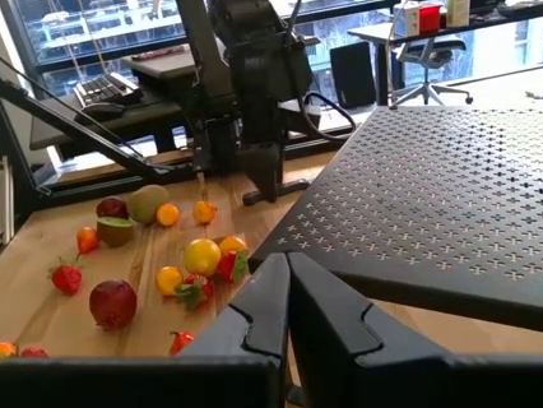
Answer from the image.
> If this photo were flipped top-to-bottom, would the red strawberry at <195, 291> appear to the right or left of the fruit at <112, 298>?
Right
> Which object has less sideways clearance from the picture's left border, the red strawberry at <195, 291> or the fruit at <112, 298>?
The fruit
